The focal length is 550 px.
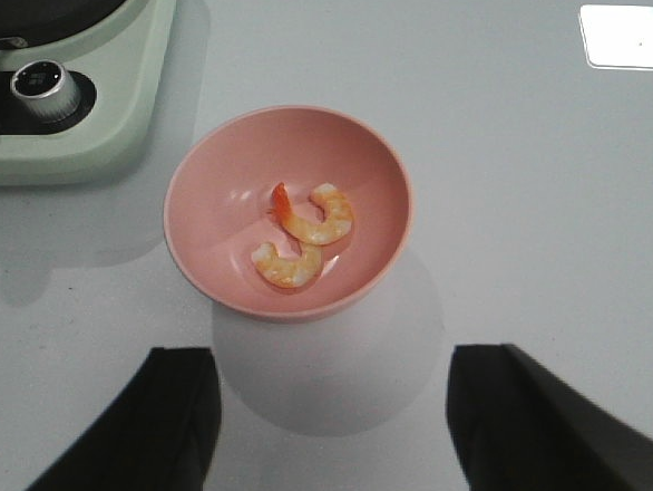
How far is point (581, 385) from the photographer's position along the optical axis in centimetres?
30.7

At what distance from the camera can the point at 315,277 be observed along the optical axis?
327mm

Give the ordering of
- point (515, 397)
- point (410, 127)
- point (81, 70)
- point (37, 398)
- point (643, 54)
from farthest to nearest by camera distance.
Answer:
point (643, 54), point (410, 127), point (81, 70), point (37, 398), point (515, 397)

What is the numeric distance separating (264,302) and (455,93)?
8.51 inches

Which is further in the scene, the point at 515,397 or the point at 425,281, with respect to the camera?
the point at 425,281

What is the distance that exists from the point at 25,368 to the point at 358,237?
208 millimetres

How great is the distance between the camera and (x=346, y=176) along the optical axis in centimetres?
34.3

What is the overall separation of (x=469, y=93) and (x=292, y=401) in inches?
10.06

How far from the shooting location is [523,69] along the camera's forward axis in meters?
0.416

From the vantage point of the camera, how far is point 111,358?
0.320 meters

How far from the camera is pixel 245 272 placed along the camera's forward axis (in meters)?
0.328

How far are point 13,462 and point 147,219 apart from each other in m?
0.157

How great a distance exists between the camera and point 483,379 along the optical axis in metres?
0.101

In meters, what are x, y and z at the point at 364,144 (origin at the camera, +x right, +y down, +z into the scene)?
(0.023, -0.060, 0.324)

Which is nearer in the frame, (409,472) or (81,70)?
(409,472)

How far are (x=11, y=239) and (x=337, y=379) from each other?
0.231 metres

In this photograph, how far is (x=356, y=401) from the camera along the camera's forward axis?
0.306 meters

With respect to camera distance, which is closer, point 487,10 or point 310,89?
point 310,89

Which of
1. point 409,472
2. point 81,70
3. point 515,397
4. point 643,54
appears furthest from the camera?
point 643,54

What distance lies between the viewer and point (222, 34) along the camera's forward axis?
443 millimetres

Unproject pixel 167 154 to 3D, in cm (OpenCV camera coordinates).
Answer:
(-11.2, -6.4, 38.8)

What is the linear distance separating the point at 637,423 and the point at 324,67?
31.2 centimetres

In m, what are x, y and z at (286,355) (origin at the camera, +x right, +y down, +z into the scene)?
(-0.023, 0.064, 0.319)
